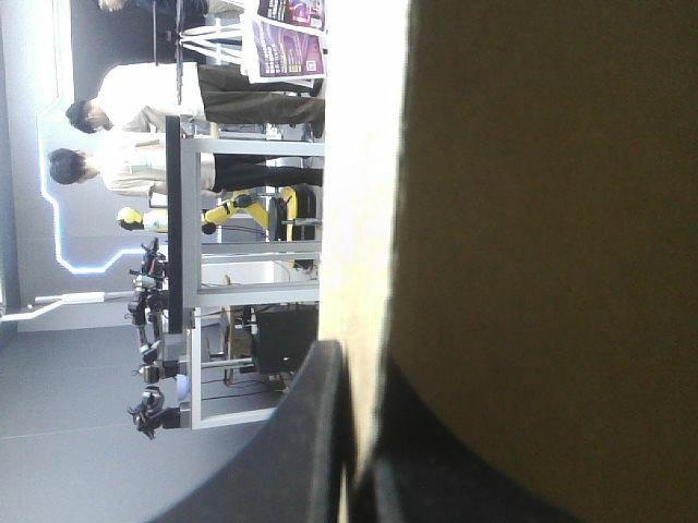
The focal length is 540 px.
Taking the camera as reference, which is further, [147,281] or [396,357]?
[147,281]

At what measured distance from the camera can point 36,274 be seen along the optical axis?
153.13 inches

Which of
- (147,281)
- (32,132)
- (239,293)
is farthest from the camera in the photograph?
(32,132)

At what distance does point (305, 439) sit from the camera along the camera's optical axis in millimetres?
77

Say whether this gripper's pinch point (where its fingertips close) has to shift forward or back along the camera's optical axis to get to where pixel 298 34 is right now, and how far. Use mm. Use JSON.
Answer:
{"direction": "forward", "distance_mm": 2547}

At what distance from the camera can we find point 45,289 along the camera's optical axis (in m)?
3.922

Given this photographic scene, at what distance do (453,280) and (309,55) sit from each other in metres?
2.794

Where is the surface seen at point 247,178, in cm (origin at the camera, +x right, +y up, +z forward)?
(-54.4, 31.7, 301.0)

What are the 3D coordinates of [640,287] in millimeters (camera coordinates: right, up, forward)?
(45, -8, 82)

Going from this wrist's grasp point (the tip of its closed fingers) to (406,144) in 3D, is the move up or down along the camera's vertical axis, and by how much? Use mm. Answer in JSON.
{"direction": "up", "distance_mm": 44}

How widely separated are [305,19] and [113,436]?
96.71 inches

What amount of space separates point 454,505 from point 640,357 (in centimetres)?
4.3

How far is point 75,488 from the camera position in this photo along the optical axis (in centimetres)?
266.8

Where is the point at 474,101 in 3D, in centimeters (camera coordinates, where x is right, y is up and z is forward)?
(1.8, 1.9, 7.6)

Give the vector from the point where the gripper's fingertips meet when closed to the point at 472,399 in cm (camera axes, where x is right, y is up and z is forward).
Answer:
(1.8, 0.6, -3.7)

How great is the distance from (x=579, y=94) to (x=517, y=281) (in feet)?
0.092

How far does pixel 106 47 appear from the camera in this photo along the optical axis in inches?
122.04

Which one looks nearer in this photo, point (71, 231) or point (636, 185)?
point (636, 185)

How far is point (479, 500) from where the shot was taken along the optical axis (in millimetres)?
61

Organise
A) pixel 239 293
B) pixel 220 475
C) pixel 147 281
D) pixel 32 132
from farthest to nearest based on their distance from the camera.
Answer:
pixel 32 132 > pixel 147 281 > pixel 239 293 > pixel 220 475

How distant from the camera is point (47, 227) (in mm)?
3863

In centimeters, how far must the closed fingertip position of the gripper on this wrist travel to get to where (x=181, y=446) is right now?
321.8

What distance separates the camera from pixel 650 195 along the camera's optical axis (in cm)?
7.9

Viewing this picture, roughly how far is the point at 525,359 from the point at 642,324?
1.9cm

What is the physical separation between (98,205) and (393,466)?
13.351 ft

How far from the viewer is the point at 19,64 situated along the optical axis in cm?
362.2
